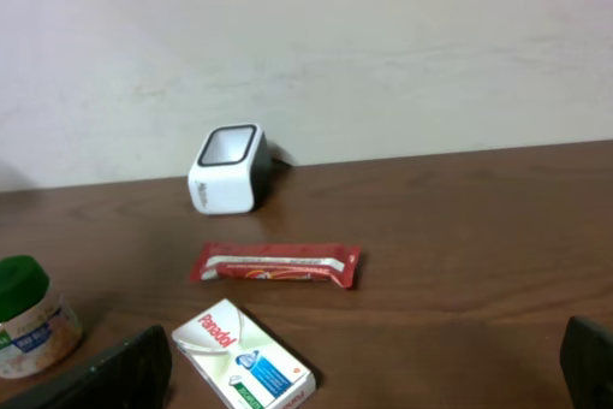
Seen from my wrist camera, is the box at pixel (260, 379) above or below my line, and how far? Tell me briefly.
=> Just 14.0 cm down.
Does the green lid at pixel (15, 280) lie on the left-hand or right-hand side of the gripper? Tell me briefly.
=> Hmm, left.
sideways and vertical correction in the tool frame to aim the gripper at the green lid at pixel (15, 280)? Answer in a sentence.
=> Move 26.7 cm left and 9.9 cm down.
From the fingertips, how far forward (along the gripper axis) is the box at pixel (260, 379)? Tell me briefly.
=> Approx. 12.1 cm.
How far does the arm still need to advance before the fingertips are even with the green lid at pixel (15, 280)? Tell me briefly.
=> Around 17.6 cm to go.
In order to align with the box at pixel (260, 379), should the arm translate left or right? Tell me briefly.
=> Hmm, left.
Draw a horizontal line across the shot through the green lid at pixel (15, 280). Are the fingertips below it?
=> Yes.
